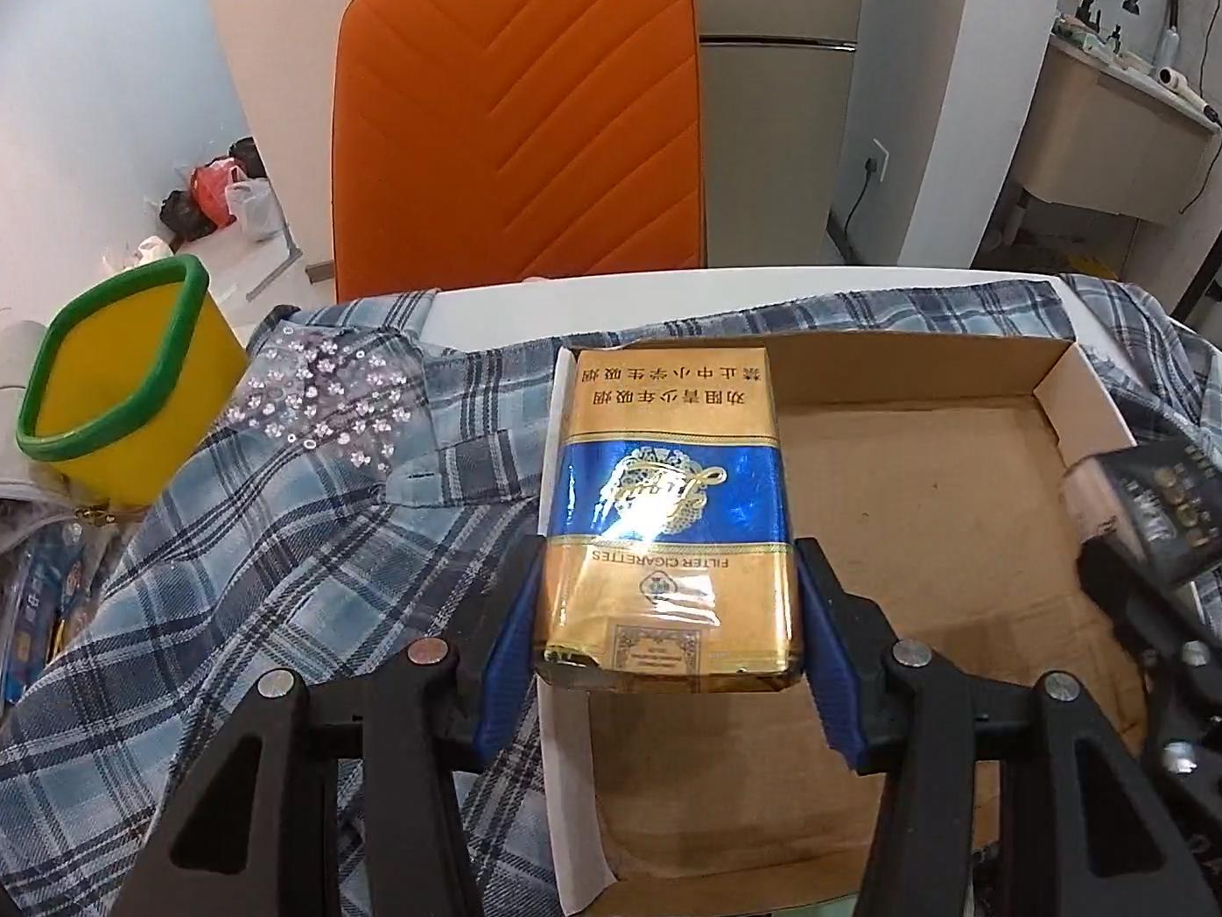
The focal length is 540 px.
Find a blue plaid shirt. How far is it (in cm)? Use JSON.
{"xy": [313, 558], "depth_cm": 16.0}
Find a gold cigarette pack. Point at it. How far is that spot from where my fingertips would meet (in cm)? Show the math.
Where the fingertips would meet: pixel (662, 550), depth ≈ 13.1 cm
Gold cigarette pack: pixel (668, 553), depth ≈ 10.3 cm
Forward = object depth - fingertip depth = 10.3 - 13.1 = -2.8 cm
Right of the fingertips ≈ 0.1 cm
Down from the fingertips ≈ -0.6 cm
Distance = √(forward² + right² + down²) = √((-2.8)² + 0.1² + (-0.6)²) = 2.9 cm
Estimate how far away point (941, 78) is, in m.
0.820
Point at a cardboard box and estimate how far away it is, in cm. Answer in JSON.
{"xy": [926, 451], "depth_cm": 21.3}
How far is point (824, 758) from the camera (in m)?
0.142
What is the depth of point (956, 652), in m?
0.161
